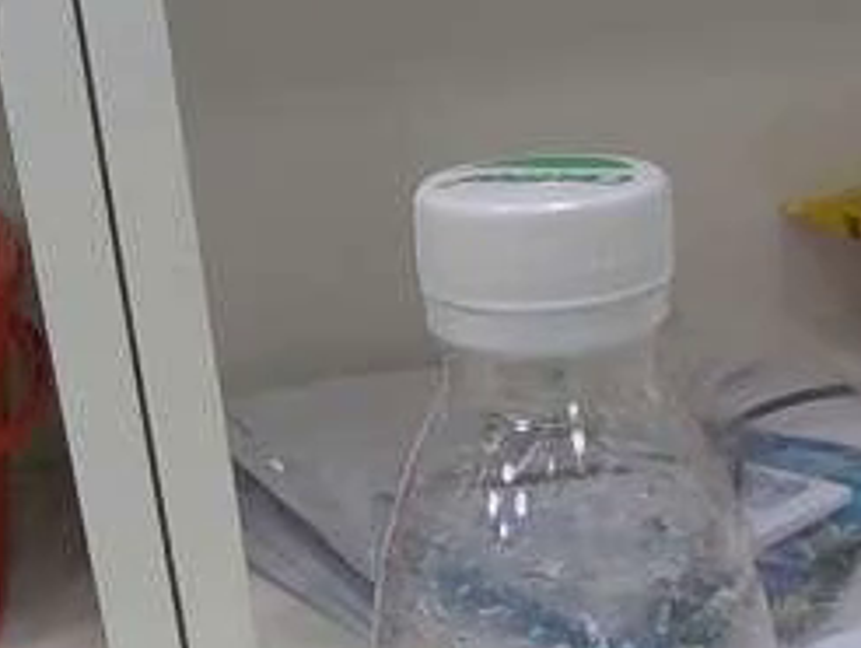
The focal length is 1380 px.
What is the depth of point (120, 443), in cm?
32.7
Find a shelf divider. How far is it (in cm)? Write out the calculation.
Pixel: (99, 166)
Opposite edges: (16, 170), (184, 137)
Size in pixels = sqrt((184 - 16)^2 + (170 - 137)^2) = 171 px
Real size ≈ 3.7 cm
Distance from the camera = focal length * real size / size in pixels = 1380 * 3.7 / 171 = 29.9 cm
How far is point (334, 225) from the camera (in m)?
0.565
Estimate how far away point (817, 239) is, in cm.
65.2
